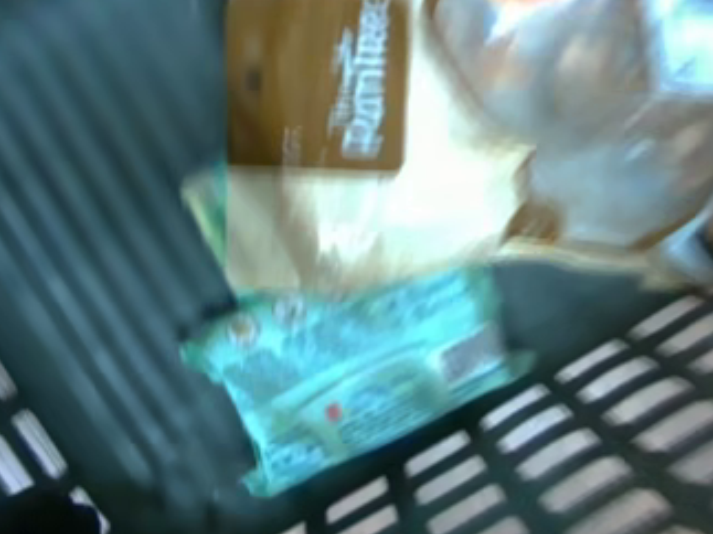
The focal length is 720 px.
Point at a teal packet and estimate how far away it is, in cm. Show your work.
Location: (341, 371)
Endpoints: (240, 408), (495, 291)
Apparent size = √((495 - 240)² + (408 - 291)²) = 281 px
Actual size ≈ 11.0 cm
Depth = focal length · actual size / apparent size = 720 · 11.0 / 281 = 28.2 cm
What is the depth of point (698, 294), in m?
0.295
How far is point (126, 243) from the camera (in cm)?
28.9
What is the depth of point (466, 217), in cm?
25.7
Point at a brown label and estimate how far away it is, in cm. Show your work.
Location: (316, 40)
Endpoints: (228, 79), (407, 79)
Apparent size = 407 - 228 = 179 px
Actual size ≈ 6.6 cm
Depth = focal length · actual size / apparent size = 720 · 6.6 / 179 = 26.5 cm
